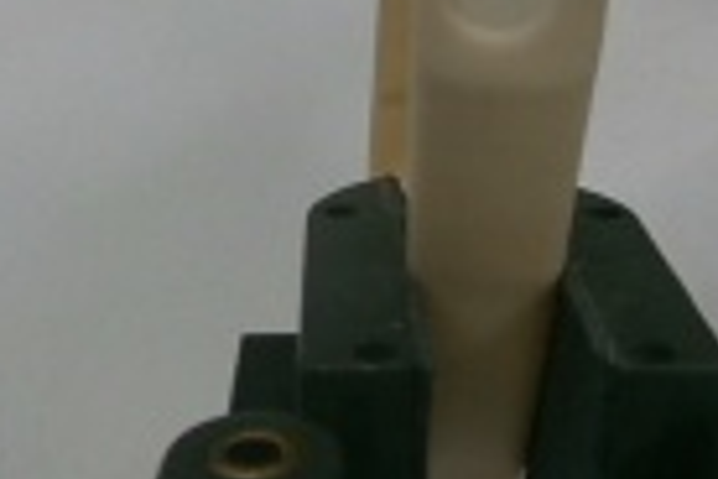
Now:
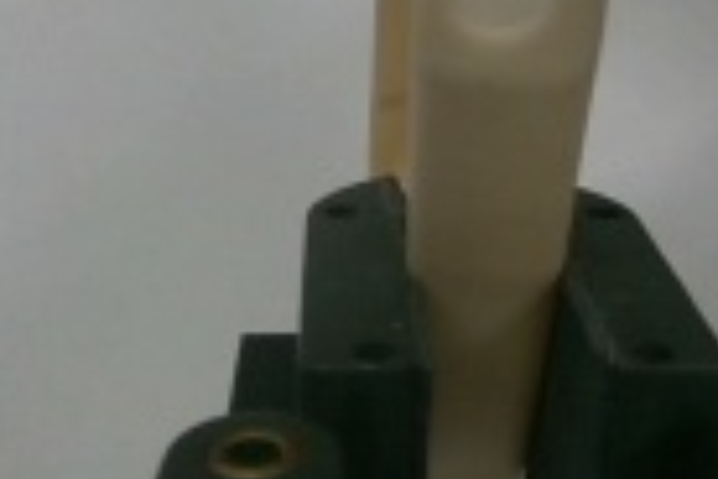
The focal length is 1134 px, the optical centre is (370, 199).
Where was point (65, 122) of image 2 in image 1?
[231, 82]
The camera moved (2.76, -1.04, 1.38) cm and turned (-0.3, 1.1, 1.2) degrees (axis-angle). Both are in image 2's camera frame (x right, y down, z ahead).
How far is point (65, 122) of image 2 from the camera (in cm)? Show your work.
Match in image 1: (231, 82)
Lens distortion: small
Corrected for the turn = (231, 82) rotated by (0.3, -1.1, -1.2) degrees = (206, 79)
Shift in x = 206 - 65 = 141 px
Pixels from centre = 206 - 370 = -164 px
Depth = (focal length * move right - pixels from centre * move ahead) / shift = (1134 * 2.76 - (-164) * 1.38) / 141 = (3129.84 - (-226.32)) / 141 = 3356.16 / 141 = 23.8 cm
